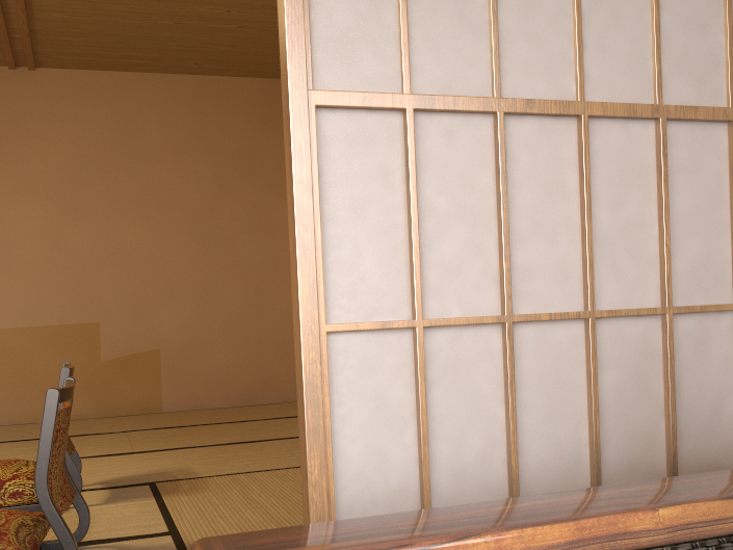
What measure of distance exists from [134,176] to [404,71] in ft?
19.6

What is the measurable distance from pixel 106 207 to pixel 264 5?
213 centimetres

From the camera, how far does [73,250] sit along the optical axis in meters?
6.79

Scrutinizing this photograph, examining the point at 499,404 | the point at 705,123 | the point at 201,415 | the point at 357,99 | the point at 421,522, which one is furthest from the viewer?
the point at 201,415

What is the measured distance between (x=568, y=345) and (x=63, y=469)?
154cm

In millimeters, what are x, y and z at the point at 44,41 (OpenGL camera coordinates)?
(-2041, 1479, -6152)

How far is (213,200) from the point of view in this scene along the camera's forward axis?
710 centimetres

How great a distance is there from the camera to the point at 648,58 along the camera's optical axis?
9.48 feet

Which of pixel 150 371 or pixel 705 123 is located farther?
pixel 150 371

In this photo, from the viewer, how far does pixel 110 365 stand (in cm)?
682

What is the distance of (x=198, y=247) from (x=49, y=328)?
3.92 feet

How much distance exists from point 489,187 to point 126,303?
485 cm

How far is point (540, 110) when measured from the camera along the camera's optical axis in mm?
1297

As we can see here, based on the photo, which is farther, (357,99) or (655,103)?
(655,103)

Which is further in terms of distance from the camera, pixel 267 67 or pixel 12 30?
pixel 267 67

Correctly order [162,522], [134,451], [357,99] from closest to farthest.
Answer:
[357,99] → [162,522] → [134,451]

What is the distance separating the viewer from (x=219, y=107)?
7145 millimetres

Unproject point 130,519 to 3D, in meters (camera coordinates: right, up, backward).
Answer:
(-0.85, -0.88, -3.33)

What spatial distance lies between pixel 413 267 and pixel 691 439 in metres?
2.05

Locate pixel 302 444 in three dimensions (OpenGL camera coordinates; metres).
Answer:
(-0.08, -0.22, -1.20)

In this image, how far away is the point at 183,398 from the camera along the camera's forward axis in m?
6.96

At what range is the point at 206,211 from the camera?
708 centimetres

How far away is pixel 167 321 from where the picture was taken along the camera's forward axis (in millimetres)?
6955
